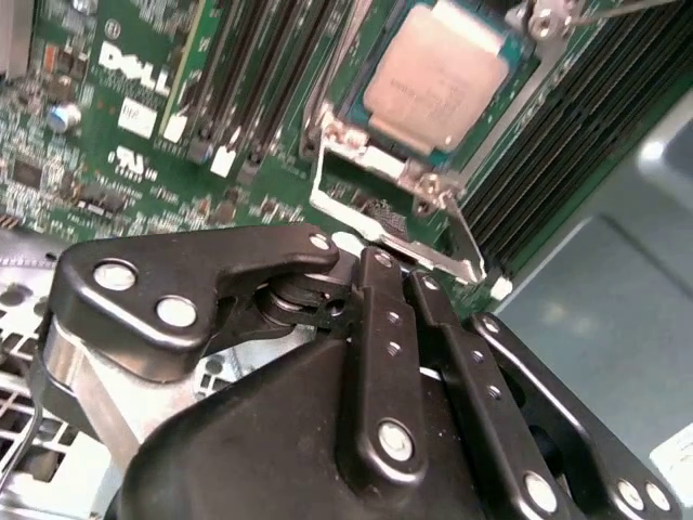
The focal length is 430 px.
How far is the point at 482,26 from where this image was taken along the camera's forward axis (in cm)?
14.9

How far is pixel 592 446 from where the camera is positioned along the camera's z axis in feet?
0.302

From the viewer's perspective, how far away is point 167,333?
0.220ft

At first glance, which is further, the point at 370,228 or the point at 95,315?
the point at 370,228

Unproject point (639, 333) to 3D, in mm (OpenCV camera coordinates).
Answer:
(103, 27, 148)

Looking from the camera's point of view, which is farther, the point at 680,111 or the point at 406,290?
the point at 680,111

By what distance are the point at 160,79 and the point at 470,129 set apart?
12.2cm

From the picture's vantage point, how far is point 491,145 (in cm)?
17.7

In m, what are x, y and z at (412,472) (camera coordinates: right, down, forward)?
(0.010, 0.031, 0.061)

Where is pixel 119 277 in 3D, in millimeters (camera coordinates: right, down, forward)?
(-38, 4, 72)

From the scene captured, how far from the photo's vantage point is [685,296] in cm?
13.9

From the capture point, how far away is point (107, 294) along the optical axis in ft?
0.221

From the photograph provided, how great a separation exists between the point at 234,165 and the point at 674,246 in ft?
0.536

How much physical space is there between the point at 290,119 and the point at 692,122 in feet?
0.521

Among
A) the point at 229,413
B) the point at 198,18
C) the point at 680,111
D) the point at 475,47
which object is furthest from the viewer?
the point at 680,111

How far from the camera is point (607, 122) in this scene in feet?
0.563

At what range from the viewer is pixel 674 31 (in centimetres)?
15.5

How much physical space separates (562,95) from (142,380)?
17.2 cm

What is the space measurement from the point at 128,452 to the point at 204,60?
0.132m

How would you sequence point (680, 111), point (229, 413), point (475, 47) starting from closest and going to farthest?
point (229, 413), point (475, 47), point (680, 111)

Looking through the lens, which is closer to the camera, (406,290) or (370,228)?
(406,290)

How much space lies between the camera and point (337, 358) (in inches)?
3.38

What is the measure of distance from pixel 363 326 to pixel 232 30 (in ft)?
0.395
